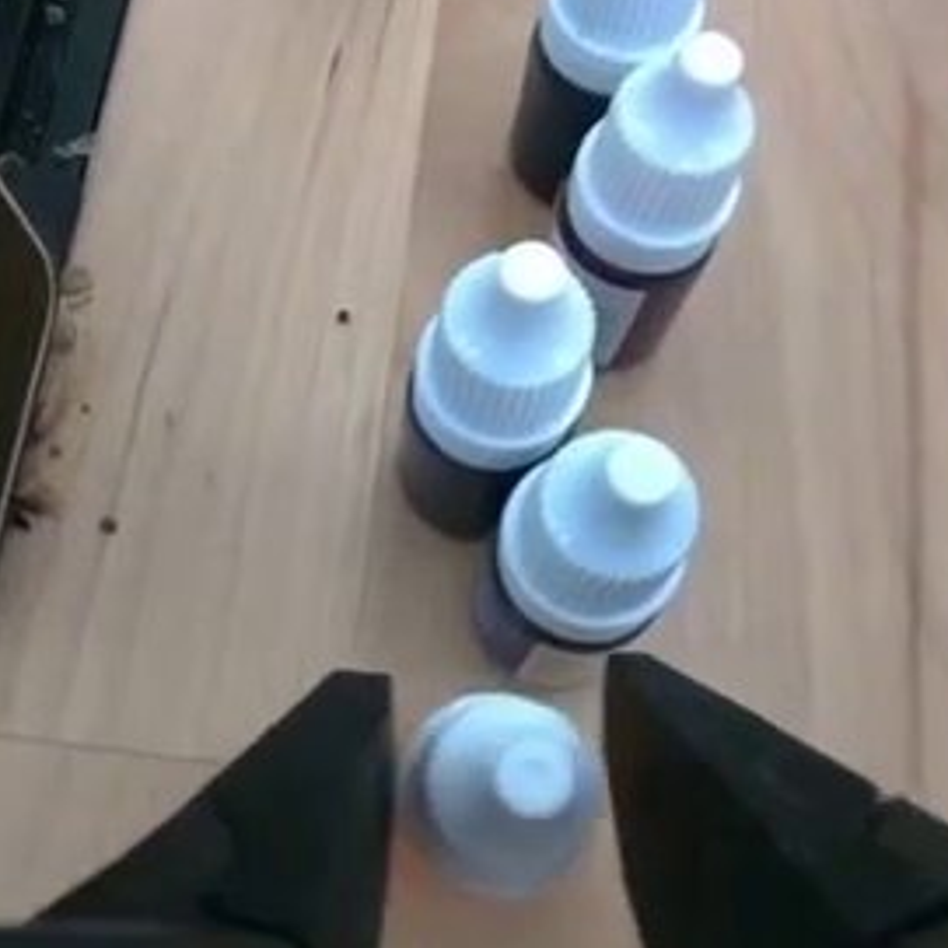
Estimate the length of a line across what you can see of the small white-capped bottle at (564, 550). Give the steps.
Real span ≈ 1.6 cm
Opposite edges: (502, 529), (677, 590)
Apparent span = √((677 − 502)² + (590 − 529)²) = 185 px
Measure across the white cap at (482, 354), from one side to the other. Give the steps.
Real span ≈ 1.6 cm
Opposite edges: (418, 351), (589, 361)
Apparent span = √((589 − 418)² + (361 − 351)²) = 171 px
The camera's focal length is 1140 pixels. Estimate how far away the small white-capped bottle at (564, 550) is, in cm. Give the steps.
Depth = focal length × real span ÷ apparent span = 1140 × 1.6 ÷ 185 = 9.9 cm
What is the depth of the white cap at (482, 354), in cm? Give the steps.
Depth = focal length × real span ÷ apparent span = 1140 × 1.6 ÷ 171 = 10.7 cm
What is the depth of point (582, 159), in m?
0.121
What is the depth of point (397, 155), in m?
0.158
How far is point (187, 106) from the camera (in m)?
0.160
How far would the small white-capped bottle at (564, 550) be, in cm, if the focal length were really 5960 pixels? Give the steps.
Depth = focal length × real span ÷ apparent span = 5960 × 1.6 ÷ 185 = 51.5 cm
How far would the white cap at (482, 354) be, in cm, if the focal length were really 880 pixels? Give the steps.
Depth = focal length × real span ÷ apparent span = 880 × 1.6 ÷ 171 = 8.2 cm
